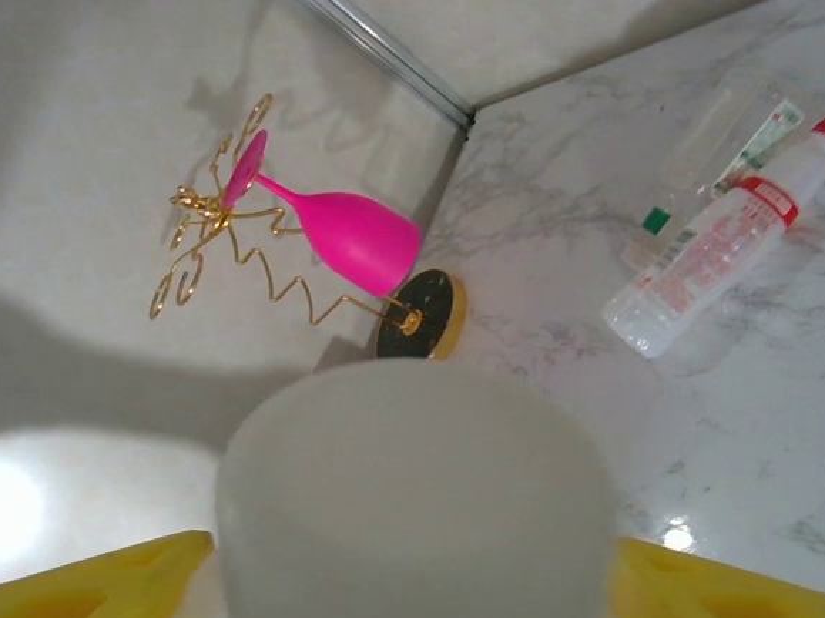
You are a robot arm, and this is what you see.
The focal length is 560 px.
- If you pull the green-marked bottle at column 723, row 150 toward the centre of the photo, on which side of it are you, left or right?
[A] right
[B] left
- B
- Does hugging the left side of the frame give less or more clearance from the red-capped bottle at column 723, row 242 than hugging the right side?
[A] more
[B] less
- A
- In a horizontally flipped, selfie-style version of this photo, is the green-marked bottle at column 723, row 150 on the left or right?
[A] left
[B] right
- A
